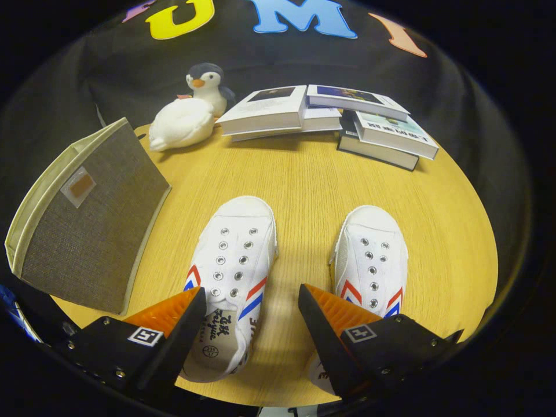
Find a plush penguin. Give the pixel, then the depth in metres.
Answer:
(205,81), 0.352 metres

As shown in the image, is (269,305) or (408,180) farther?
(408,180)

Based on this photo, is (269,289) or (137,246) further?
(137,246)

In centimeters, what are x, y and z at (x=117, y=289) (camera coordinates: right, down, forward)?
(-21.5, 12.8, 16.6)

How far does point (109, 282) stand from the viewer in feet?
0.511

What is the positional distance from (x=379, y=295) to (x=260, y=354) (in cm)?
13.7

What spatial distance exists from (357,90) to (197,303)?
77.7 cm

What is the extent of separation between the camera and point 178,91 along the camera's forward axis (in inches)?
22.02

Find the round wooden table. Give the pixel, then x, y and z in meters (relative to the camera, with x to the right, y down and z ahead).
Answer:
(304, 179), at (0.042, -0.051, 0.293)

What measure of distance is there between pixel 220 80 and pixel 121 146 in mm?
356

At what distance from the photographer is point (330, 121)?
324 millimetres

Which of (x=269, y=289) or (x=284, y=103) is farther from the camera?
(x=284, y=103)

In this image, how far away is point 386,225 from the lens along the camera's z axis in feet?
0.606

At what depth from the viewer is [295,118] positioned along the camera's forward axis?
0.289m

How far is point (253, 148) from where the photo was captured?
1.183 feet

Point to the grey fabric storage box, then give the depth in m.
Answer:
(92, 226), 0.141 m

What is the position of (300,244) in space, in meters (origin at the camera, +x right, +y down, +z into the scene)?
(0.028, 0.050, 0.225)

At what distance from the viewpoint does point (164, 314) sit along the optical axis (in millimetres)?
83

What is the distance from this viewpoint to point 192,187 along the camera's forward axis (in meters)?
0.312

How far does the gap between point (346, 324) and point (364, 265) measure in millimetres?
82
